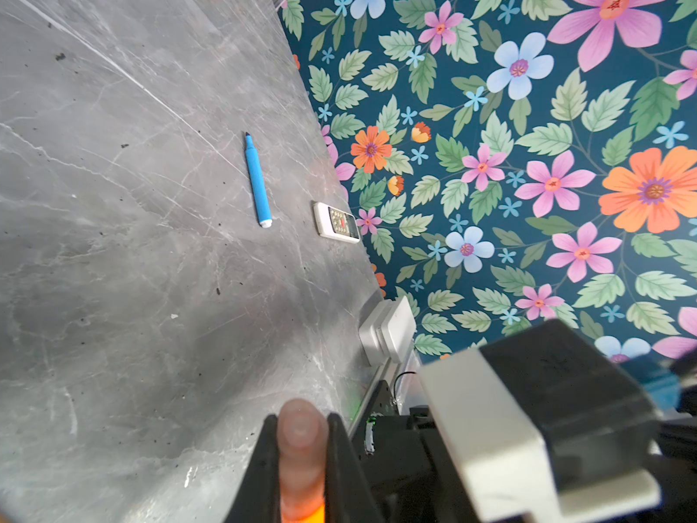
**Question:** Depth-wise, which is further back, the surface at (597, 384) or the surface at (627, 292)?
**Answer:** The surface at (627, 292) is the farther one.

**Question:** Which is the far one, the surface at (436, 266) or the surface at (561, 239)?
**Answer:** The more distant is the surface at (436, 266).

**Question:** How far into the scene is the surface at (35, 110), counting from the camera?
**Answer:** It's roughly 17.4 cm from the lens.

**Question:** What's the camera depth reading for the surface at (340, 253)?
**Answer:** About 52.3 cm.

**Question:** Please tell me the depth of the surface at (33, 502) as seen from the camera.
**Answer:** It's about 12.9 cm away.

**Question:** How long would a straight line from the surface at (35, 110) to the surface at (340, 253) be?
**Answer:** approx 41.1 cm

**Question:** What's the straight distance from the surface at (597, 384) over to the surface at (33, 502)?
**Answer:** Somewhere around 24.8 cm.

